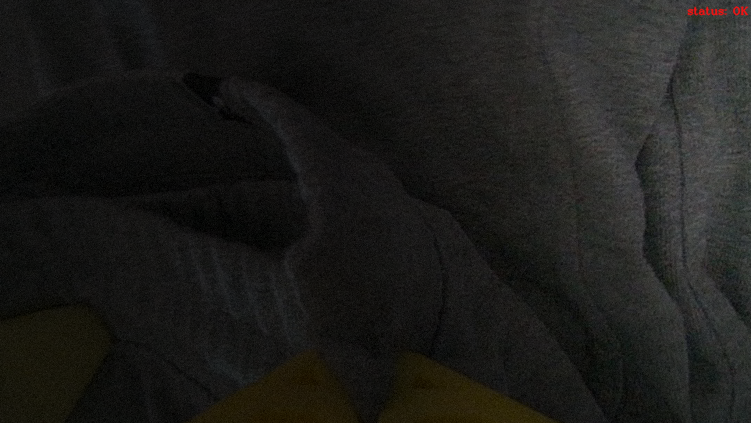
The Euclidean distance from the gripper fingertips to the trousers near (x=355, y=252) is 2 cm.
